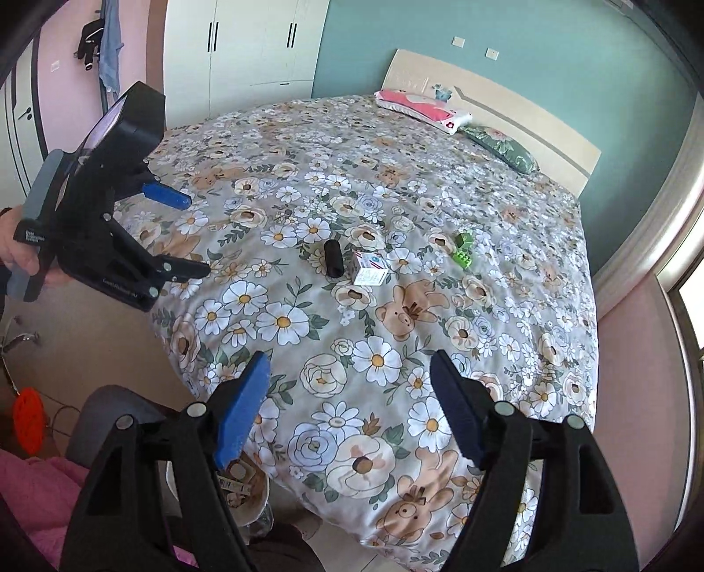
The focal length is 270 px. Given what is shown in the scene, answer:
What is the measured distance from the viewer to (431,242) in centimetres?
62.6

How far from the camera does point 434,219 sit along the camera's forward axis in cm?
69.5

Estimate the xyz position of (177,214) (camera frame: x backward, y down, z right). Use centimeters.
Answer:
(-51.7, -17.2, -39.5)

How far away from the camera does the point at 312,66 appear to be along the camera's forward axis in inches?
80.33

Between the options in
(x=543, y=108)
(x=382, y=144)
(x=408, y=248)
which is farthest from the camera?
(x=543, y=108)

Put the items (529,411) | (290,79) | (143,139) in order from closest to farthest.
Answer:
1. (143,139)
2. (529,411)
3. (290,79)

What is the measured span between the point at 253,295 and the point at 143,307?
295mm

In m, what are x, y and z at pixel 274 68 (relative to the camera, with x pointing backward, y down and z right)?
(-1.784, -2.003, -0.677)

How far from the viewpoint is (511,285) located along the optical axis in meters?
0.59

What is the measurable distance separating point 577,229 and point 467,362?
126.4cm

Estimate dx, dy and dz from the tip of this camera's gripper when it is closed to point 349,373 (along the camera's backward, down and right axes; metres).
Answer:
(-0.244, 0.085, -0.001)

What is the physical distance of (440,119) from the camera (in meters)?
1.40

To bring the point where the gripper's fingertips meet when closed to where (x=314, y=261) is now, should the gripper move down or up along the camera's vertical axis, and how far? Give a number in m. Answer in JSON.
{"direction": "up", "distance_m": 0.089}

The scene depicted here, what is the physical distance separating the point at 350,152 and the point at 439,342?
745mm

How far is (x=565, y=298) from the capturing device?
614 mm

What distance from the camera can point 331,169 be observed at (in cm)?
76.2

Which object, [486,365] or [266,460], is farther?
[486,365]

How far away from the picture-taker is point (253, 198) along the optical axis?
1.981ft

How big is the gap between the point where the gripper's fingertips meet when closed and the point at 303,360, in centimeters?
26.1

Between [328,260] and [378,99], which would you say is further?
[378,99]

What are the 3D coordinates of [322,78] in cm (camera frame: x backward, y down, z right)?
(-215.0, -215.2, -27.0)

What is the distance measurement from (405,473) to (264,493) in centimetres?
34.6

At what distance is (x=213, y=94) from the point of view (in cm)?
155.8

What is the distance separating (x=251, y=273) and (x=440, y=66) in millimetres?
2150

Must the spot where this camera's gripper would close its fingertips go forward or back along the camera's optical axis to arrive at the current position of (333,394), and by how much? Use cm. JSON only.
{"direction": "forward", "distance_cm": 21.9}

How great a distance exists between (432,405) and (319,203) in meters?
0.51
